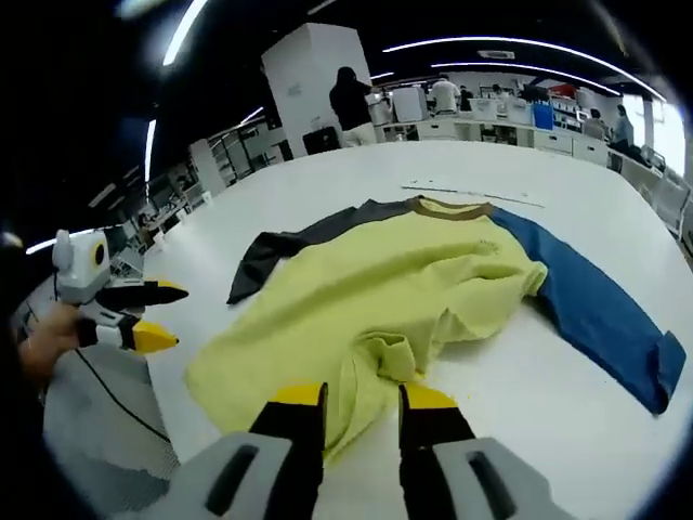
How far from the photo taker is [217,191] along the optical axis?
4880mm

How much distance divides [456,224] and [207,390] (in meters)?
0.375

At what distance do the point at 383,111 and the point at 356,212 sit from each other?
7.779 ft

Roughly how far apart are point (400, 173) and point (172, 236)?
1.171m

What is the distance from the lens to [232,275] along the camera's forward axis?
0.357m

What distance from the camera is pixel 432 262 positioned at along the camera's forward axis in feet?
0.819

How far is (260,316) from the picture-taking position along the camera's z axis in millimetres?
256

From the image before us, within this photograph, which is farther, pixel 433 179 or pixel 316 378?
pixel 433 179

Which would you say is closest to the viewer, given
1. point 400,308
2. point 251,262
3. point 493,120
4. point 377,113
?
point 400,308

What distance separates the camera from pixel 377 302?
0.226 metres

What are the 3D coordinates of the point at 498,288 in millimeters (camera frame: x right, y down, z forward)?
(117, 9, 165)

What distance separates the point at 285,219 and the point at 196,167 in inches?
236.19

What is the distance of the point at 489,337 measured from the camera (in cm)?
16.4

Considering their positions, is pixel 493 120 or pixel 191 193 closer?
pixel 493 120

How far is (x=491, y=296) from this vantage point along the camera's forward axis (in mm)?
163

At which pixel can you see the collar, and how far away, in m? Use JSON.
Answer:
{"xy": [446, 209], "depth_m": 0.330}

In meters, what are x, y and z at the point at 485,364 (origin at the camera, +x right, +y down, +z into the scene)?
(0.099, 0.067, 0.149)

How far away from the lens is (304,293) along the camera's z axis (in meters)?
0.264
